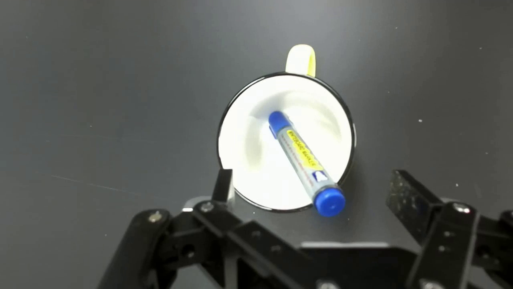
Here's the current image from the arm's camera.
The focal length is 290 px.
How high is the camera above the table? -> The camera is at 28.1cm.
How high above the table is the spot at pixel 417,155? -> It's 0.0cm up.
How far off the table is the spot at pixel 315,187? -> It's 10.9cm up.
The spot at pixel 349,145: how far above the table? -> Its height is 9.0cm.
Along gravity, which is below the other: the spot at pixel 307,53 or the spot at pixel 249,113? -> The spot at pixel 307,53 is lower.
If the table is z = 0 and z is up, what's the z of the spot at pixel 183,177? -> It's 0.0cm up.
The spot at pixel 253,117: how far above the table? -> Its height is 8.3cm.
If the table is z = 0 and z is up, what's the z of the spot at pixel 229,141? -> Its height is 8.6cm.
